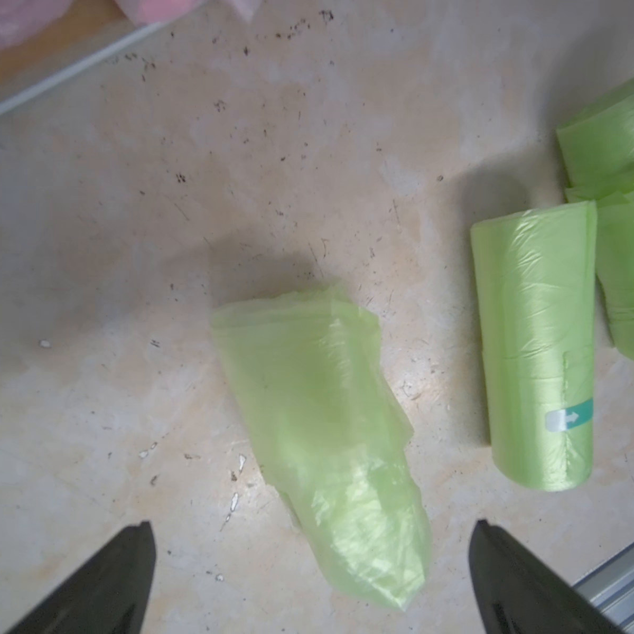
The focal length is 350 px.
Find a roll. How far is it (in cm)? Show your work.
Position in the image: (534, 249)
Endpoints: (533, 210), (533, 488)
Span in pixels = 488 − 210 = 278 px
Actual span ≈ 12.4 cm
Distance from the camera = focal length × actual span ÷ span in pixels = 350 × 12.4 ÷ 278 = 15.6 cm
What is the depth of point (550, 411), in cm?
16.6
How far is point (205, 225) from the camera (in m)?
0.160
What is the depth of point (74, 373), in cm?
16.0
